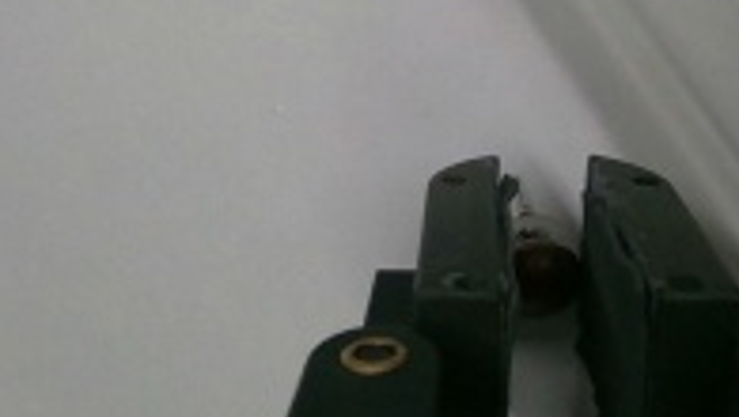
direct distance the spot at (593, 365)–the small dark screw at pixel (540, 263) - 1.2 cm
the small dark screw at pixel (540, 263) depth - 9.0 cm
d(the spot at (646, 271), the spot at (252, 301)) - 6.5 cm
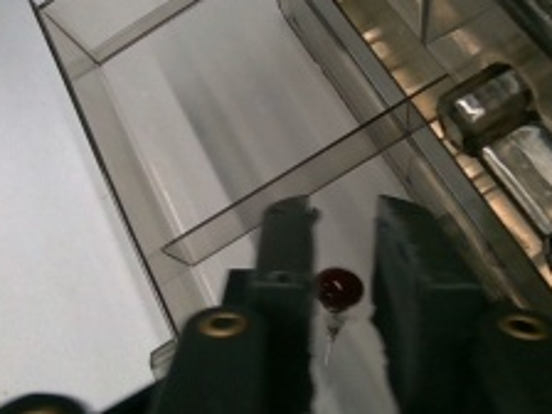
direct distance the red-headed pin at pixel (338, 289)–the spot at (528, 28) - 5.0 cm
the red-headed pin at pixel (338, 289) depth - 9.2 cm
d(the spot at (30, 55), the spot at (55, 279)) - 9.8 cm
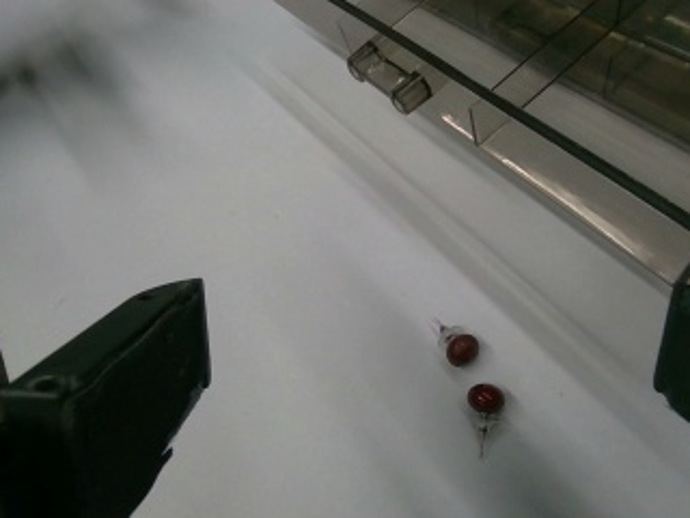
direct distance the spot at (363, 400)–the tabletop at pixel (283, 268) - 6.5 cm
the tabletop at pixel (283, 268) depth - 19.5 cm
d(the spot at (447, 191), the spot at (658, 199)) - 9.7 cm
